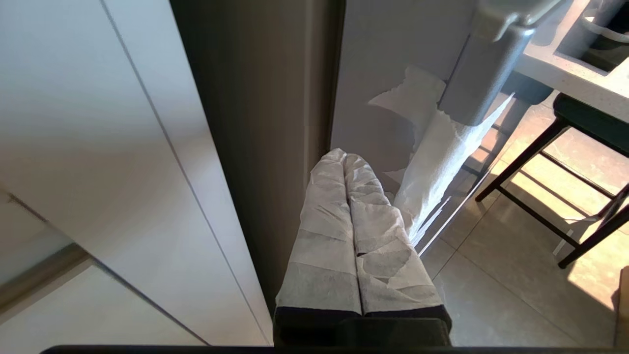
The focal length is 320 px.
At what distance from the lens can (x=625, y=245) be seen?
123.1cm

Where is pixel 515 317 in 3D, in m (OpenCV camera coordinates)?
(0.693, 0.469, 1.086)

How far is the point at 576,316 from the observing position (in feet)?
3.56

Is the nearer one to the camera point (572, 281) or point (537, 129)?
point (572, 281)

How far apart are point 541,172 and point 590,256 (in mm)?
394

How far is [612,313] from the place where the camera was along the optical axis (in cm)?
109.1

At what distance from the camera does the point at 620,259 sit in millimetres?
1198

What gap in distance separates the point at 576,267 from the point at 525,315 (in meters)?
0.31

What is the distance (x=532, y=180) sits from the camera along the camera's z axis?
1.41m

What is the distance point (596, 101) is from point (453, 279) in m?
0.77

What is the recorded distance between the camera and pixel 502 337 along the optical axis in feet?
3.44

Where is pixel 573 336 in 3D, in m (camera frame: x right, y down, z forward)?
(0.862, 0.517, 1.050)

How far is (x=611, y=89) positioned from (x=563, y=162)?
43.57 inches

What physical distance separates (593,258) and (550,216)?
0.20 metres

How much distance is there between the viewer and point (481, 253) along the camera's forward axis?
121.9 cm

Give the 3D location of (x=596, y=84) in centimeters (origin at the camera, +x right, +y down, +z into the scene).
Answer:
(50.1, -16.8, 56.0)

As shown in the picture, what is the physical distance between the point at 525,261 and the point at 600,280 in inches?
9.96

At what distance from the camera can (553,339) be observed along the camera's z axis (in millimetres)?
1047

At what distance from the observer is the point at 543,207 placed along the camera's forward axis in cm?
132.7
